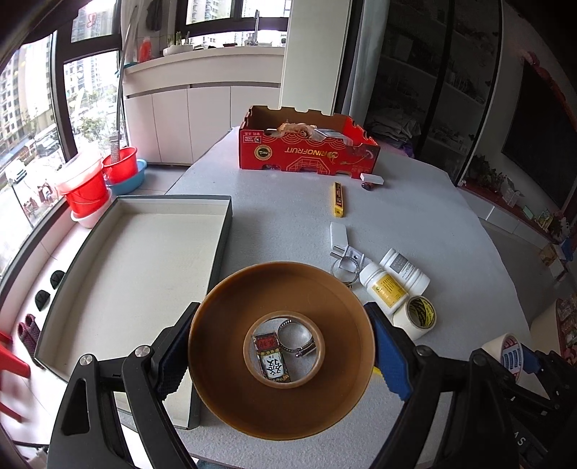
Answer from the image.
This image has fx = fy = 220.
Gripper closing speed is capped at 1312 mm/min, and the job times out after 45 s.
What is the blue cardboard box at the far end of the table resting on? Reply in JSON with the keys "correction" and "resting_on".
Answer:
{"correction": "The cardboard box is red, not blue.", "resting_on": "the grey tabletop"}
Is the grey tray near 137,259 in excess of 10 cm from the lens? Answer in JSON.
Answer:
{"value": true}
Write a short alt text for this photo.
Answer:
A black robotic gripper holds a roll of brown tape above a grey table scattered with small items.
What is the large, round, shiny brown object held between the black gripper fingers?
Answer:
A roll of brown tape
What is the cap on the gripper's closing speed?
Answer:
1312 mm/min
